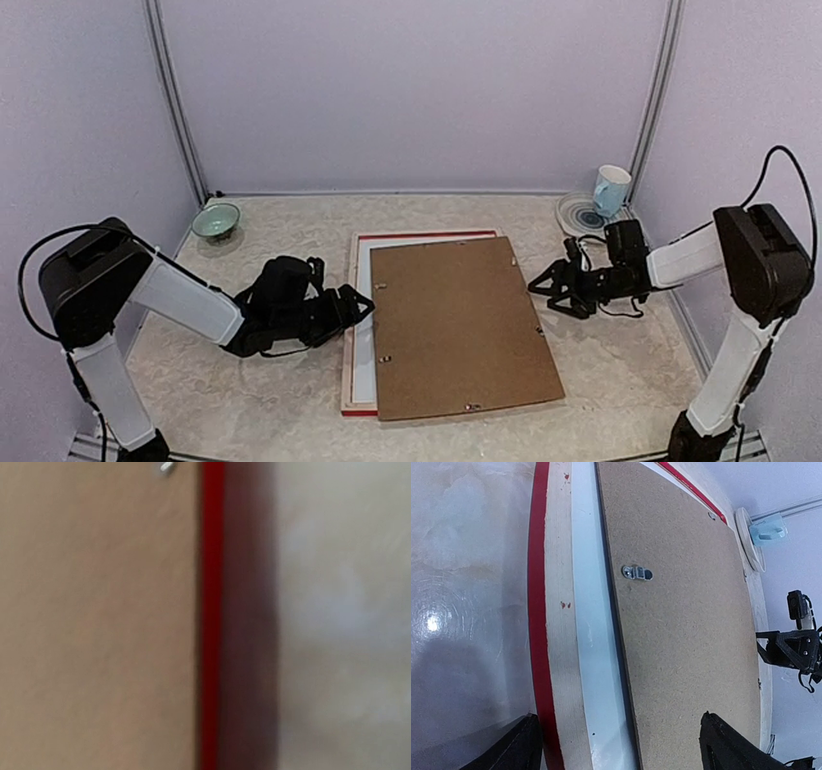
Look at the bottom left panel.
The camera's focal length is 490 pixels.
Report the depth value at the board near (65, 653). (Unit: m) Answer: 0.164 m.
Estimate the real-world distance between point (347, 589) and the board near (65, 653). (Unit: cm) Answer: 10.0 cm.
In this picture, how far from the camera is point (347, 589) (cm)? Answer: 10.6 cm.
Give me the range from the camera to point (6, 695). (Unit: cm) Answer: 20.7 cm.
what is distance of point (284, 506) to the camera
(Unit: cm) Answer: 12.0 cm.
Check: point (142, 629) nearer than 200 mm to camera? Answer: Yes.
